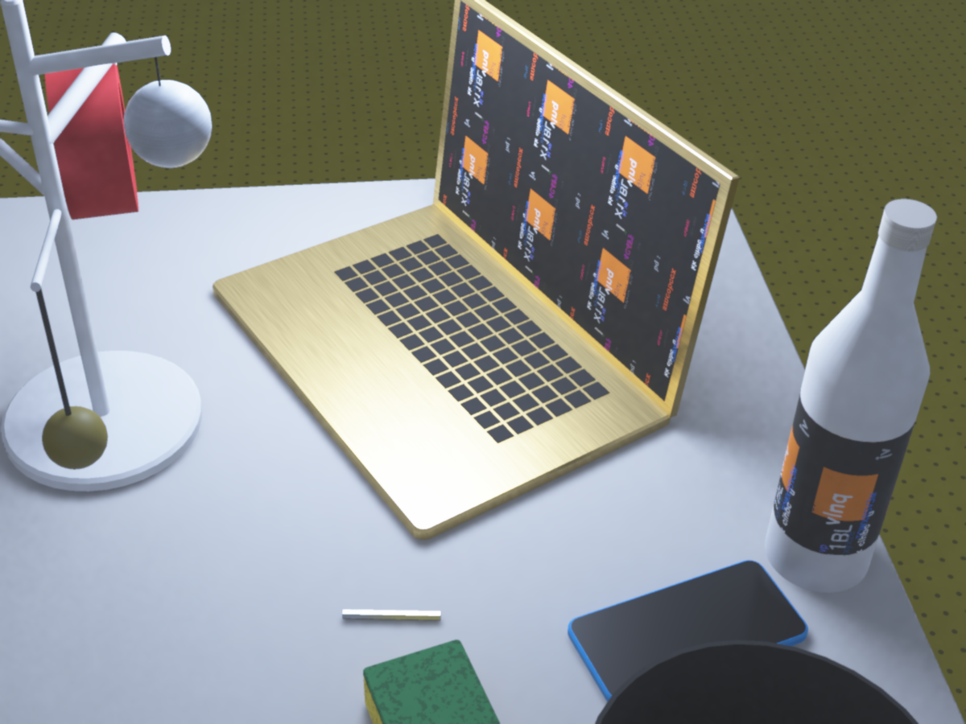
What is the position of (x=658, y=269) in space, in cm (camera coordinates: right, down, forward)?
(13.6, -7.2, 104.7)

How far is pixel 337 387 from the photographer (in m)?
1.101

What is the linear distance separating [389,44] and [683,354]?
2670 millimetres

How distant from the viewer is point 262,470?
1.044 meters

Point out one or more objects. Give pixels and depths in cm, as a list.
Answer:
- phone (684,622): 93.1 cm

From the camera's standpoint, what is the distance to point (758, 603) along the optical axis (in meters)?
0.945

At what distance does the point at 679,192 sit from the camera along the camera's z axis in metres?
1.003

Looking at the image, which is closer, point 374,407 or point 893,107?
point 374,407

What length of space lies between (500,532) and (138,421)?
302 millimetres

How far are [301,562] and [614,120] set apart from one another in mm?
411

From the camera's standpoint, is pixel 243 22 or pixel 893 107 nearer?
pixel 893 107

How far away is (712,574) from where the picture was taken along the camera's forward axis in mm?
964

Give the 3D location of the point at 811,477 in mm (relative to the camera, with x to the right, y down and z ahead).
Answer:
(220, 77, 904)

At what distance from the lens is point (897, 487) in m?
2.360

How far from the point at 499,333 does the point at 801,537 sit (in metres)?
0.334

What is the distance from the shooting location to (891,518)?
2305 mm

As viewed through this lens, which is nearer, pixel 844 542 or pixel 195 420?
pixel 844 542

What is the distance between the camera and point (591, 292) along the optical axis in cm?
112.8
